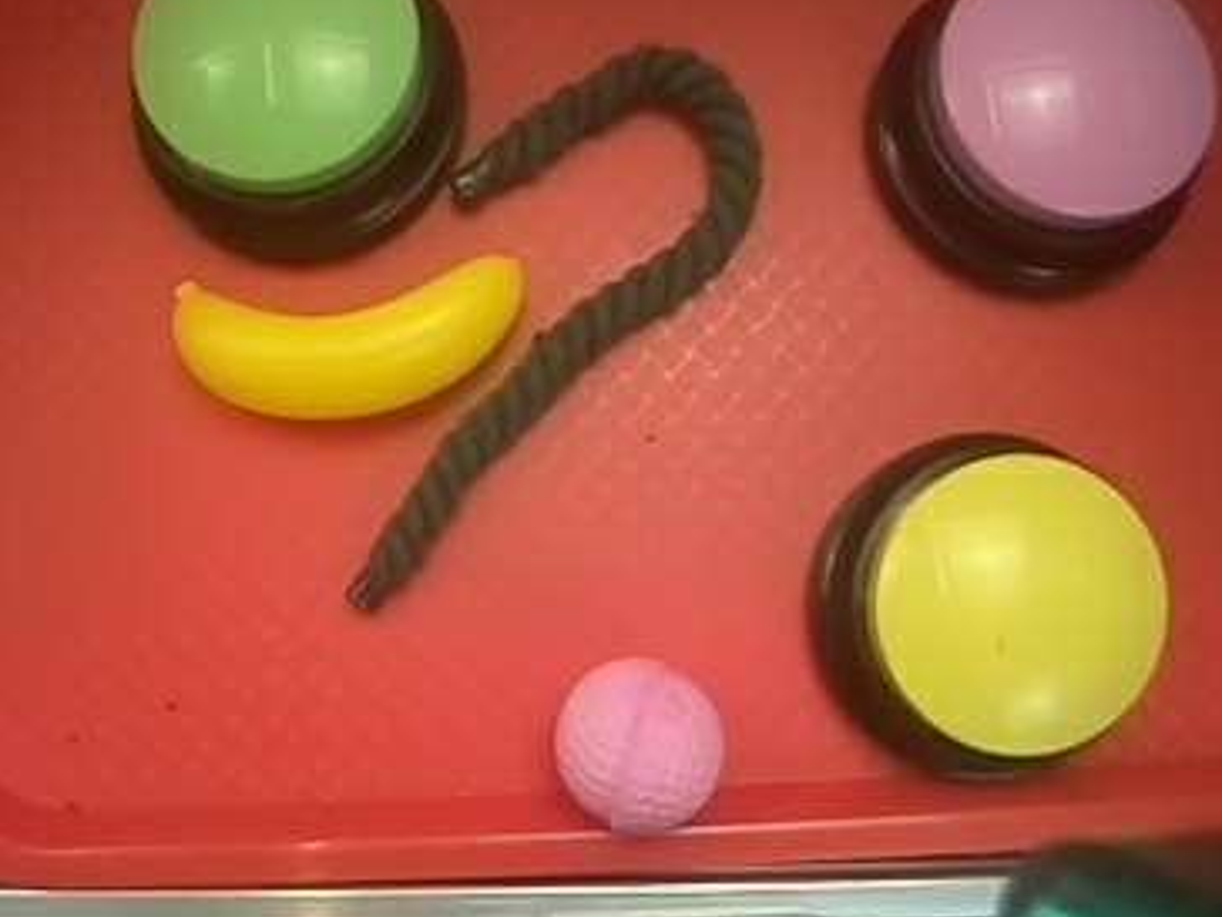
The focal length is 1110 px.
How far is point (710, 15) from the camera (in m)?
0.297
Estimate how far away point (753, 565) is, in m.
0.290
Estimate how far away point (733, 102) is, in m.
0.289
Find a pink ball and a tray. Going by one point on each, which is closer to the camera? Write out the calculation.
Pink ball: pixel (642, 744), depth ≈ 25.8 cm
Tray: pixel (5, 707), depth ≈ 28.7 cm
Comparison: 25.8 < 28.7
Closer to the camera: pink ball
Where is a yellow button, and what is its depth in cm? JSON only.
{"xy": [1015, 599], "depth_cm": 25.3}
